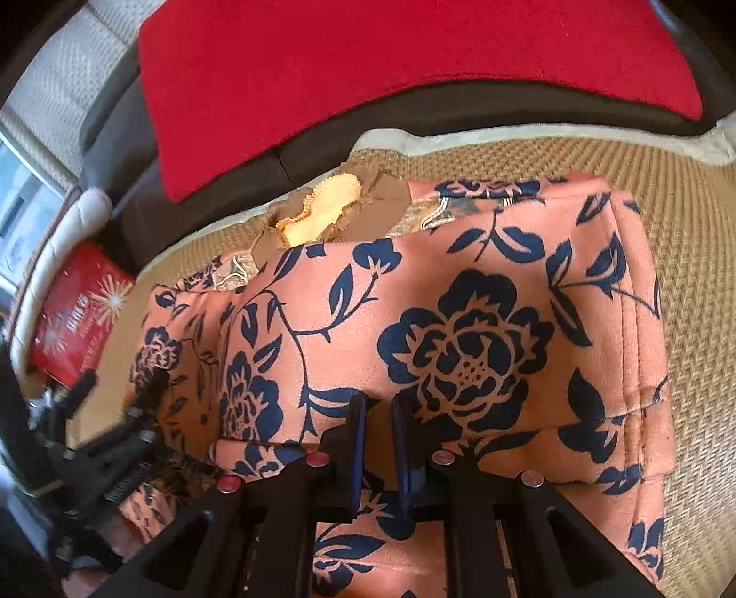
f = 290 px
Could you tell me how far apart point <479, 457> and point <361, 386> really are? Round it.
around 3 inches
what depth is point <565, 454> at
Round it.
around 3 inches
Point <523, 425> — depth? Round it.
around 4 inches
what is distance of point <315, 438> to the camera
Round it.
around 5 inches
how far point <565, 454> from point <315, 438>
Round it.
around 5 inches
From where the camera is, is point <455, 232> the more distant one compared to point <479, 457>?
yes
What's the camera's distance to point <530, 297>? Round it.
around 5 inches
